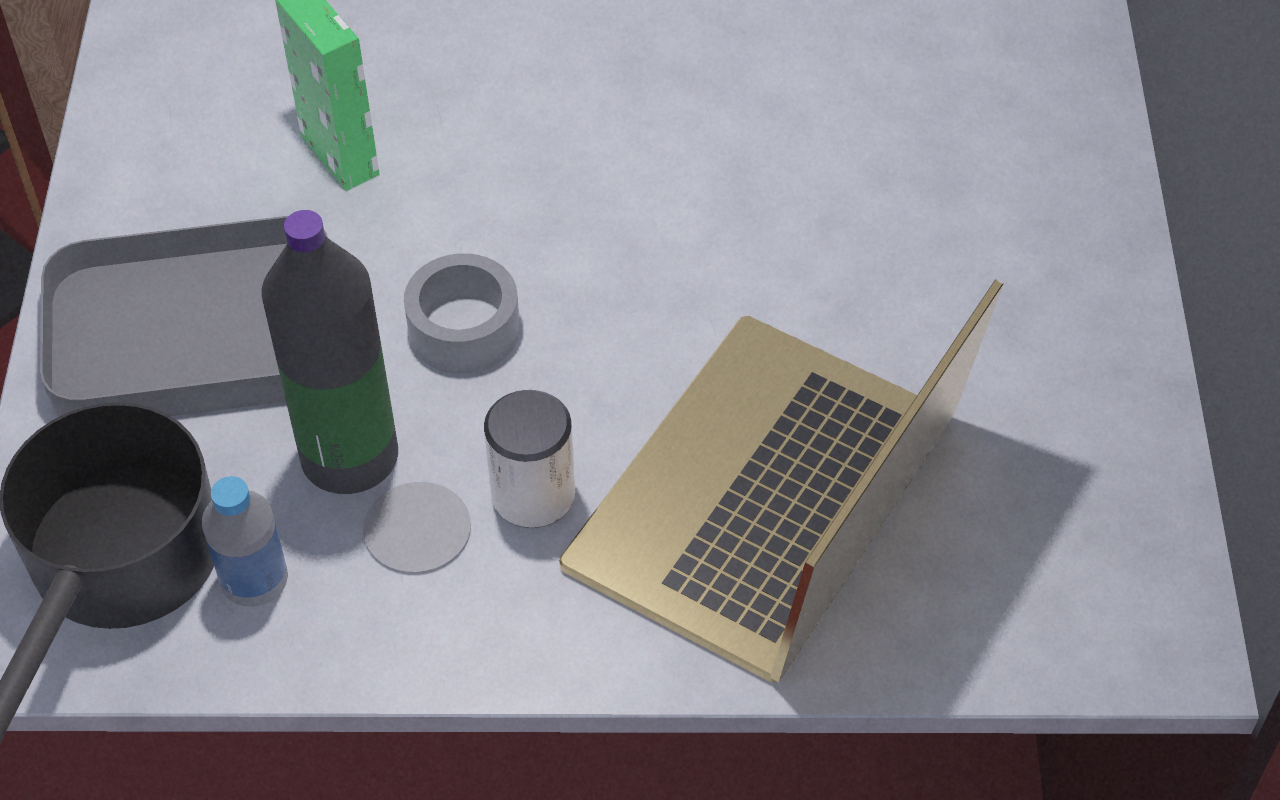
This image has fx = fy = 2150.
Distance of the pot seen at (103, 517) relative to the box seen at (329, 89)? Roughly is fine. Answer in a sentence. -> The segment joining the box seen at (329, 89) and the pot seen at (103, 517) has a length of 0.4m.
Along the viewing direction, how far away is the pot seen at (103, 517)? Roughly is fine. Answer in a sentence. -> From the lens, the pot seen at (103, 517) is about 1.9m away.
Please compare the coaster seen at (417, 528) and point (800, 743) and say which is nearer to the camera. Answer in a sentence. -> Of the coaster seen at (417, 528) and point (800, 743), nearest the camera position is the coaster seen at (417, 528).
Let me check the distance from point (793, 397) to the coaster seen at (417, 528). Roughly is fine. Answer in a sentence. -> The estimated distance from the coaster seen at (417, 528) to point (793, 397) is 0.4m.
